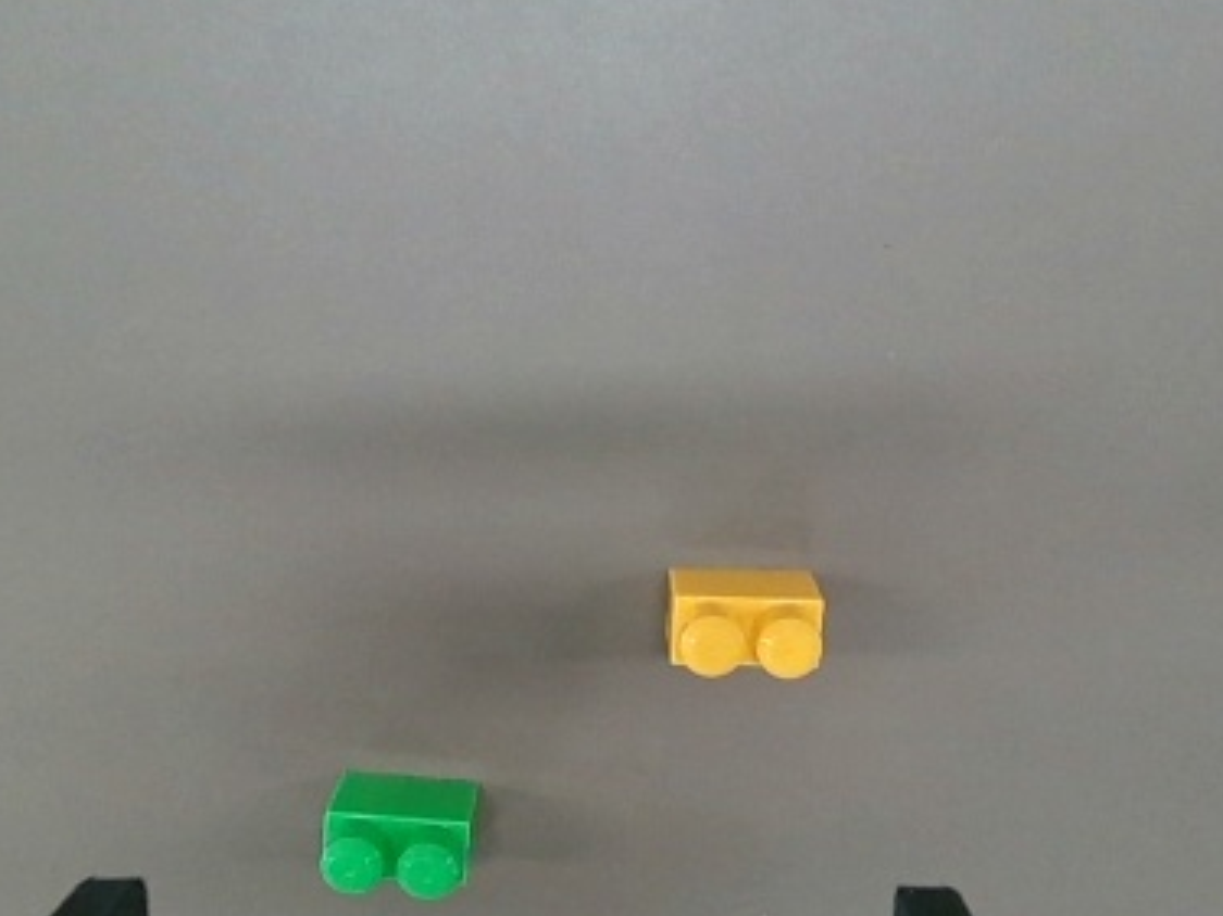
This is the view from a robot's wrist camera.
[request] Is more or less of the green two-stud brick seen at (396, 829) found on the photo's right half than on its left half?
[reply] less
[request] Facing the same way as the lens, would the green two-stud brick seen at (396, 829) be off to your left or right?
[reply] left
